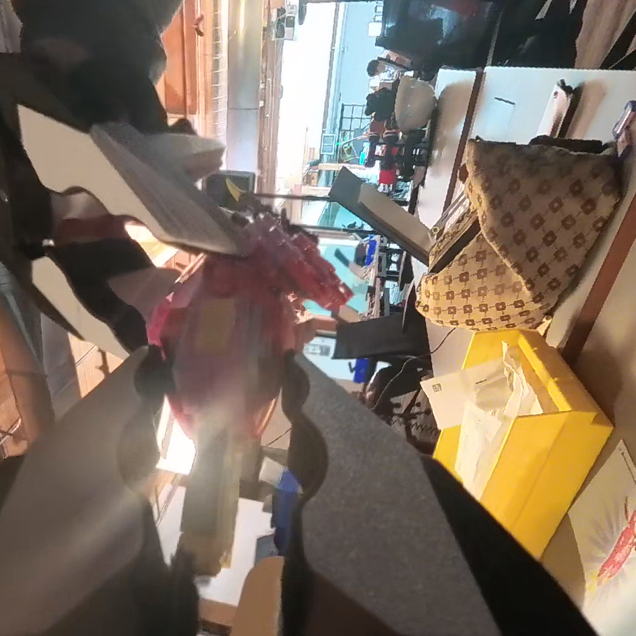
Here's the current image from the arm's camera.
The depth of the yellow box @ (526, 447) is 573 millimeters.
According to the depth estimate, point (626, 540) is 497 millimeters from the camera.
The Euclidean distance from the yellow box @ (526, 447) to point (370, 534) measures 552 millimeters.
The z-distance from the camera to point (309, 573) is 67 millimeters.
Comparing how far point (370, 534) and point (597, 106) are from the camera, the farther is point (597, 106).
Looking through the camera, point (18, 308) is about 2397 millimeters away.
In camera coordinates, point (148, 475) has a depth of 94 millimeters.
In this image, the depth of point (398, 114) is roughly 2635 millimeters.
